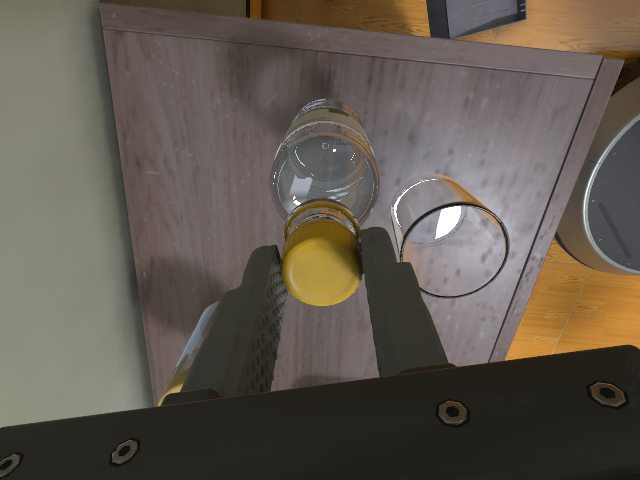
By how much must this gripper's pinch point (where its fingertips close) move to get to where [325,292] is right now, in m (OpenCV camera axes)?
(0.001, 0.012, -0.008)

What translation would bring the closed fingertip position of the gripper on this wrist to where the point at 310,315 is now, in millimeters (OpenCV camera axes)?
(-11, 76, 276)

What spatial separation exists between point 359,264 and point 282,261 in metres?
0.028

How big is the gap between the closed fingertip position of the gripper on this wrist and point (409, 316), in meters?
0.063

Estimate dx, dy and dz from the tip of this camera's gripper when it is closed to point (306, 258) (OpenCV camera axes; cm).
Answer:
(-0.6, -0.1, -1.4)

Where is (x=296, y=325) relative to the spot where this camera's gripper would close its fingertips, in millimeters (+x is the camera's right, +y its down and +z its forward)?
(-27, 89, 283)

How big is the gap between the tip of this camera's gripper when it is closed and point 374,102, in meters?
0.220

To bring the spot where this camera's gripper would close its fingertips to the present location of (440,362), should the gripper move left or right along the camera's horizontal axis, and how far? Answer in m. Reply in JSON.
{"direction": "right", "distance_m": 0.024}

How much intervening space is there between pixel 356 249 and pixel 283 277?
1.13 inches

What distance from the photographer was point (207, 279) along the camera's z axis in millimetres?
412

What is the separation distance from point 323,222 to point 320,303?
0.101 ft

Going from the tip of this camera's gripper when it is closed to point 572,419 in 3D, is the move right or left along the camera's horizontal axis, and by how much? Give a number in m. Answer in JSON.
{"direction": "right", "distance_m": 0.032}

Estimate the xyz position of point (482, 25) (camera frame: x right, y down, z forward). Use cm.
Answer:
(40.9, -54.0, 97.5)

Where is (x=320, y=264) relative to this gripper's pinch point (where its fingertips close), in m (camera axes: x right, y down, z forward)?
(-0.001, 0.001, -0.013)

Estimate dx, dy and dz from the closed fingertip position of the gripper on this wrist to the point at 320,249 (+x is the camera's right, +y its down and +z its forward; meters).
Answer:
(-0.001, -0.004, -0.016)

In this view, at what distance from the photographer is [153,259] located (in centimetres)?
40.3

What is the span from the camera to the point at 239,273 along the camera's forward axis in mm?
407

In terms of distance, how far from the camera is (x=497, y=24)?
3.193ft

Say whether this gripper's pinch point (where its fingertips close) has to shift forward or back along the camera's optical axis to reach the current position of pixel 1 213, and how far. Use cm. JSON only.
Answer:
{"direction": "forward", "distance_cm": 8.9}

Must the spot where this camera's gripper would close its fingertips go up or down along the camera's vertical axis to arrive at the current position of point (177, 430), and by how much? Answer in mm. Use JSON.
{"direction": "down", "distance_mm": 23}
